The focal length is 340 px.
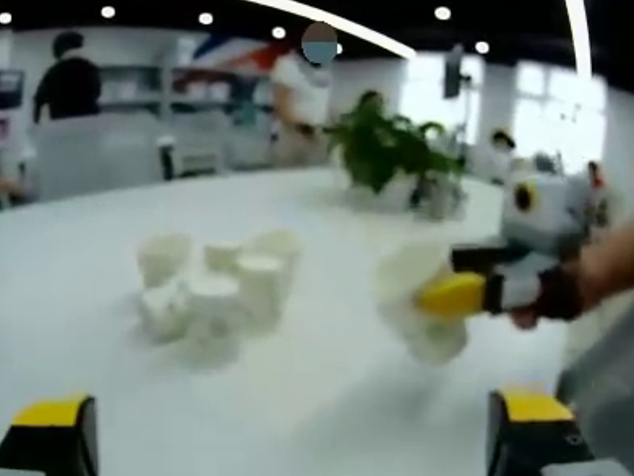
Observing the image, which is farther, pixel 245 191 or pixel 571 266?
pixel 245 191

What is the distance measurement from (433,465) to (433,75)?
6230mm

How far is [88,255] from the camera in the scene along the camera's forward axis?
52.4 centimetres

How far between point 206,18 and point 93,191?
5333 millimetres

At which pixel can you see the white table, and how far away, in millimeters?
[261,470], 216 millimeters

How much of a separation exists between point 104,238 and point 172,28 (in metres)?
5.405

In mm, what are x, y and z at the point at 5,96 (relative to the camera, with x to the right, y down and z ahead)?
(-2431, -1197, 1733)

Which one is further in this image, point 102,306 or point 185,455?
point 102,306

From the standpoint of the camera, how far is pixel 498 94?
4709 mm

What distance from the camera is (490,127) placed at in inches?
193.15

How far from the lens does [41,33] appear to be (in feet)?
9.764

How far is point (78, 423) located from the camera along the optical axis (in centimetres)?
7.2

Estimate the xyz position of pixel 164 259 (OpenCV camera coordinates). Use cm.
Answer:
(-17.8, 2.5, 37.7)

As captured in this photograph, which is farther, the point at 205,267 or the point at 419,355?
the point at 205,267

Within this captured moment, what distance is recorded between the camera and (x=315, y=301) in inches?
18.51

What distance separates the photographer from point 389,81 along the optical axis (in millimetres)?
5824

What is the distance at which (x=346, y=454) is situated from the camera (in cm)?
23.9

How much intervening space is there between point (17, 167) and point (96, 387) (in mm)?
3067
